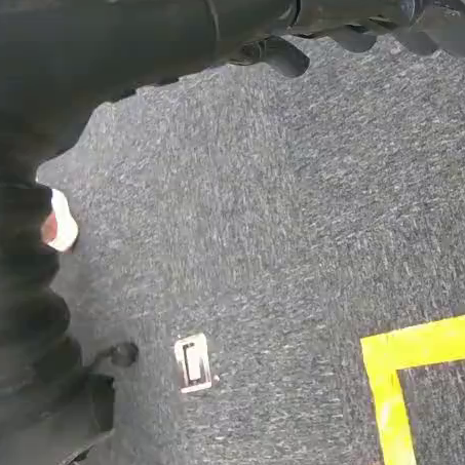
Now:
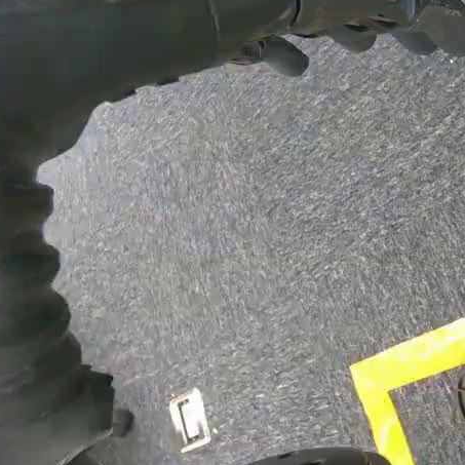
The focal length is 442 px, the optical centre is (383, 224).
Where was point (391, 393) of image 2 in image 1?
[400, 372]
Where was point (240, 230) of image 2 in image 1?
[266, 184]
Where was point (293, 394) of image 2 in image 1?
[298, 356]
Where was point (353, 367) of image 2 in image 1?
[364, 341]
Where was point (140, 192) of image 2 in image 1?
[167, 130]
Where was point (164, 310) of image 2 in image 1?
[179, 252]
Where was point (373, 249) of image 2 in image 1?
[402, 225]
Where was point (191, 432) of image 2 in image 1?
[193, 375]
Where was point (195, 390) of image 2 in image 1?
[201, 335]
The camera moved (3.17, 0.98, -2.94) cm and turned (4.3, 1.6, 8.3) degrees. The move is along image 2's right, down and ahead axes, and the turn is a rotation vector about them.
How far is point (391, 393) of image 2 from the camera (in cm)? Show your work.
Same point in image 1: (400, 372)
Lens distortion: small
Without the rotation = (400, 372) rotated by (-4.3, -1.6, -8.3) degrees = (412, 406)
Disparity in x = 412 - 391 = 21 px
Pixels from centre = 412 - 383 = 29 px
Depth = (focal length * move right - pixels from centre * move ahead) / disparity = (442 * 3.17 - 29 * (-2.94)) / 21 = (1401.14 - (-85.26)) / 21 = 1486.4 / 21 = 70.8 cm
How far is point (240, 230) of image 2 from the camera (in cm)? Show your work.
Same point in image 1: (266, 184)
Lens distortion: small
Without the rotation = (266, 184) rotated by (-4.3, -1.6, -8.3) degrees = (251, 235)
Disparity in x = 251 - 240 = 11 px
Pixels from centre = 251 - 383 = -132 px
Depth = (focal length * move right - pixels from centre * move ahead) / disparity = (442 * 3.17 - (-132) * (-2.94)) / 11 = (1401.14 - 388.08) / 11 = 1013.06 / 11 = 92.1 cm
